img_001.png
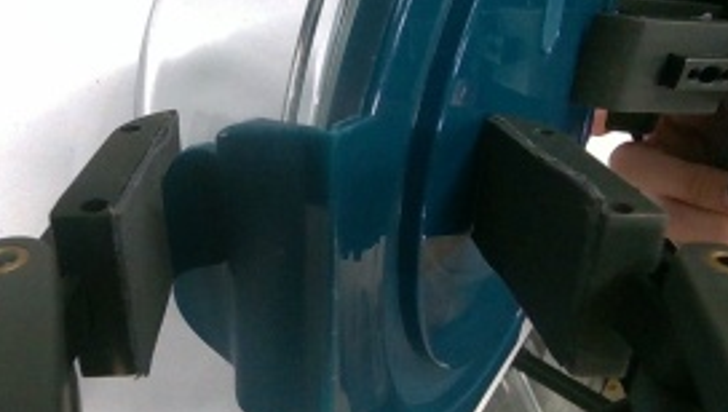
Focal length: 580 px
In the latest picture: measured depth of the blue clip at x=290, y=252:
8.8 cm.
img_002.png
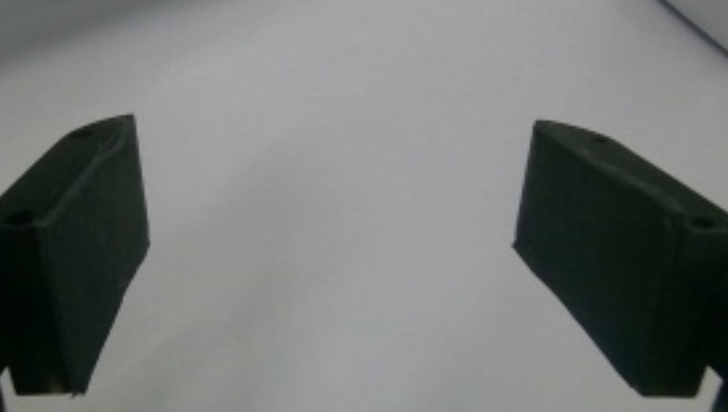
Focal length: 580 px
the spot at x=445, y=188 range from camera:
21.4 cm.
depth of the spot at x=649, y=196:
8.4 cm.
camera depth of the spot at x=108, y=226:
8.6 cm.
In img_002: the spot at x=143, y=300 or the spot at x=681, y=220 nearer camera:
The spot at x=681, y=220.
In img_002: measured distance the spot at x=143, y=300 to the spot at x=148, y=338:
1.0 cm.
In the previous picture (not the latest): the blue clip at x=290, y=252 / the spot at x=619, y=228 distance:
4.5 cm.
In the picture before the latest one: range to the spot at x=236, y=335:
9.8 cm.
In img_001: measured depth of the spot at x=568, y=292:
8.8 cm.
